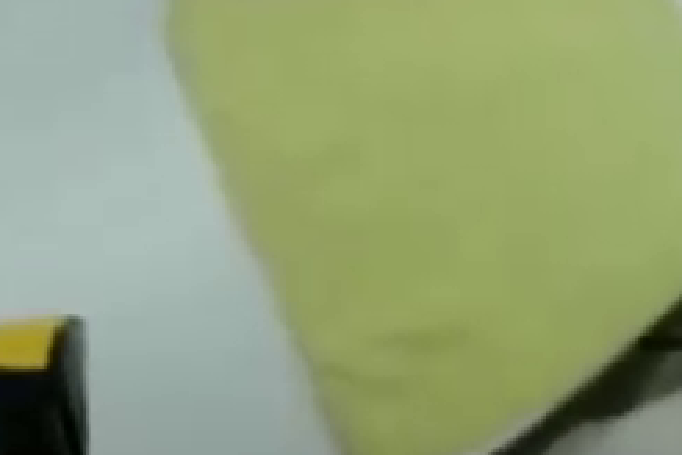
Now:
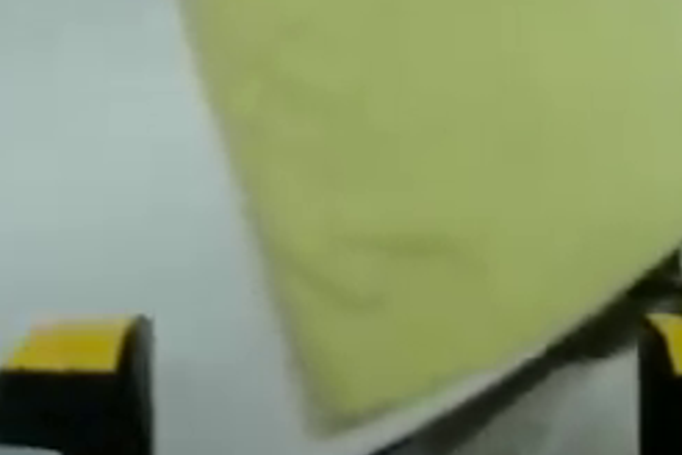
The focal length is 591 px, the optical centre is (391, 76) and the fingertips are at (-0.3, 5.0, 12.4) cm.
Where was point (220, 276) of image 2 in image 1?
[265, 378]
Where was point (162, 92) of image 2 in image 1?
[197, 229]
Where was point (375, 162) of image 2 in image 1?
[394, 270]
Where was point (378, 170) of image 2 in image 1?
[397, 276]
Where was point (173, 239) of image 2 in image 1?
[227, 356]
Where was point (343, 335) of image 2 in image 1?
[378, 417]
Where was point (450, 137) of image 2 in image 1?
[459, 236]
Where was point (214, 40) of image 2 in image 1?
[243, 183]
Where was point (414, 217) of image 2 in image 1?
[432, 312]
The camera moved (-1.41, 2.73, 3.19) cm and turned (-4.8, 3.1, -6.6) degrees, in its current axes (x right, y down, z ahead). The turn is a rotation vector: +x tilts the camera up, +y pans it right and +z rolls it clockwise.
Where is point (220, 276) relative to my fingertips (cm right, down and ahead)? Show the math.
In image 1: (265, 378)
Lens distortion: too large to triangulate
Depth ~ 15.3 cm
Right of the camera ~ -4.8 cm
Down from the camera ~ 5.6 cm
Offset = (right, down, depth) - fingertips = (-4.8, 5.6, 15.3) - (-0.3, 5.0, 12.4) = (-4.5, 0.6, 2.9) cm
Would closing now pinch that exact spot? no
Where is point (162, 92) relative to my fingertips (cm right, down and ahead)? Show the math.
In image 1: (197, 229)
Lens distortion: too large to triangulate
Depth ~ 17.1 cm
Right of the camera ~ -7.0 cm
Down from the camera ~ 0.5 cm
Offset = (right, down, depth) - fingertips = (-7.0, 0.5, 17.1) - (-0.3, 5.0, 12.4) = (-6.7, -4.5, 4.7) cm
Would closing now pinch that exact spot? no
